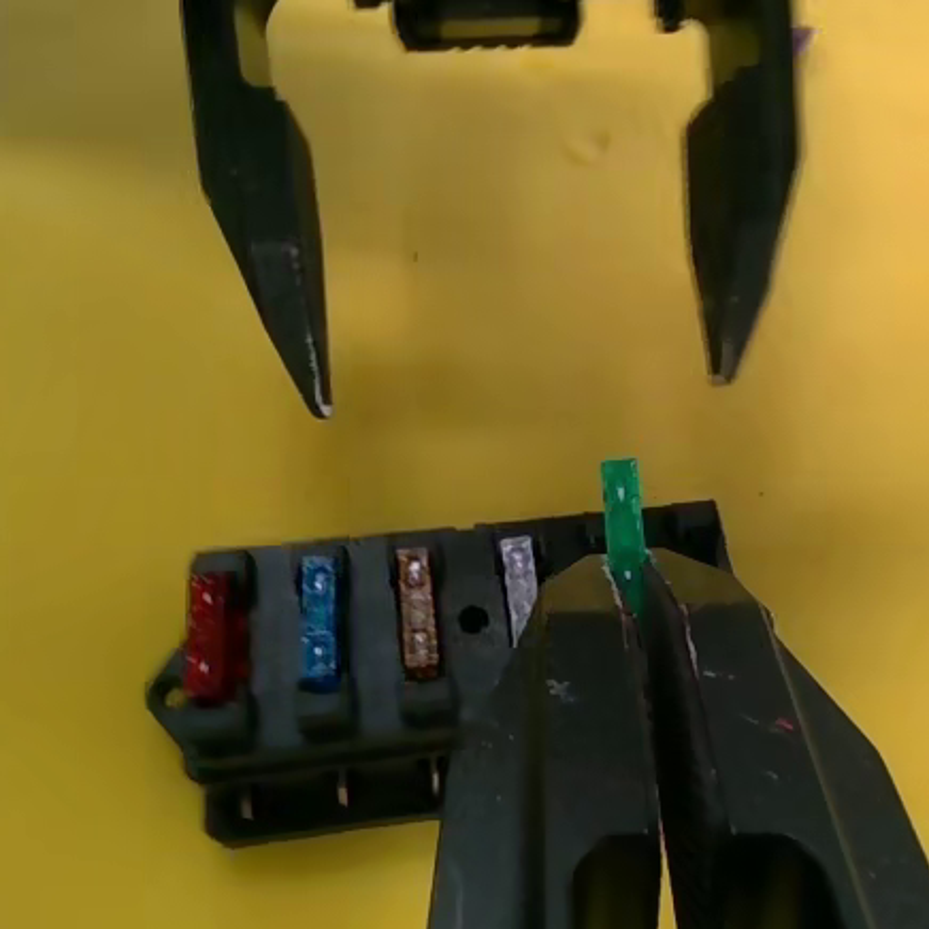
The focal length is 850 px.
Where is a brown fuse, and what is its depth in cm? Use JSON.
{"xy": [414, 563], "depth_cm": 13.0}
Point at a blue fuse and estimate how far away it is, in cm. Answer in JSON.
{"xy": [320, 569], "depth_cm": 13.0}
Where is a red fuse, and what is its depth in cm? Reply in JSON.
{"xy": [216, 627], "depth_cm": 12.4}
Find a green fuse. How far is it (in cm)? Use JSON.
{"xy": [627, 555], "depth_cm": 10.2}
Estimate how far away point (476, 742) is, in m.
0.068
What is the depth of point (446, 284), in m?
0.196
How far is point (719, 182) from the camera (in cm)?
14.5
